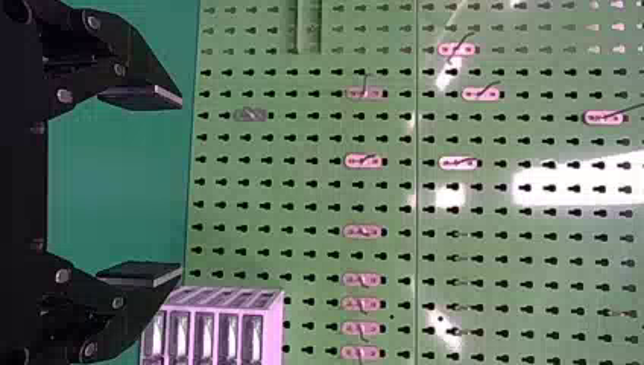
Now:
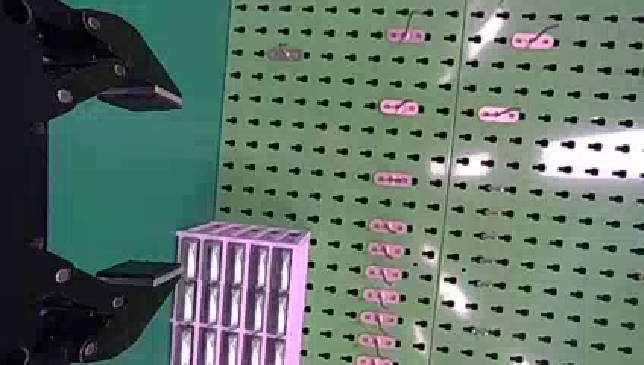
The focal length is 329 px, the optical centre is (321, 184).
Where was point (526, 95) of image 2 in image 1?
[481, 143]
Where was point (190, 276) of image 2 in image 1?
[156, 351]
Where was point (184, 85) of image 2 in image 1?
[147, 155]
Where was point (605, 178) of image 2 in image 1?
[562, 218]
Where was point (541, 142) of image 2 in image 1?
[500, 186]
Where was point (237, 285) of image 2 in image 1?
[206, 358]
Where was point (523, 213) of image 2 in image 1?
[491, 257]
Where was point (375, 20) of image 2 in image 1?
[335, 80]
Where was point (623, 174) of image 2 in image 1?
[578, 212]
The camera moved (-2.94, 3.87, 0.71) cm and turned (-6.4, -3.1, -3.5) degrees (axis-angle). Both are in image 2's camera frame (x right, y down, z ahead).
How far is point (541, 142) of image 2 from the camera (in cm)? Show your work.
In image 1: (500, 186)
Lens distortion: small
Corrected for the turn = (500, 186) rotated by (6.4, 3.1, 3.5) degrees = (525, 161)
Shift in y = 161 − 142 = 19 px
Pixels from centre = 161 − 184 = -23 px
Depth = (focal length × move down − pixels from centre × move ahead) / shift = (329 × 3.87 − (-23) × 0.71) / 19 = (1273.23 − (-16.33)) / 19 = 1289.56 / 19 = 67.9 cm
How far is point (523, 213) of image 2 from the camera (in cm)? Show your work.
In image 1: (491, 257)
Lens distortion: small
Corrected for the turn = (491, 257) rotated by (6.4, 3.1, 3.5) degrees = (507, 232)
Shift in y = 232 − 213 = 19 px
Pixels from centre = 232 − 184 = 48 px
Depth = (focal length × move down − pixels from centre × move ahead) / shift = (329 × 3.87 − 48 × 0.71) / 19 = (1273.23 − 34.08) / 19 = 1239.15 / 19 = 65.2 cm
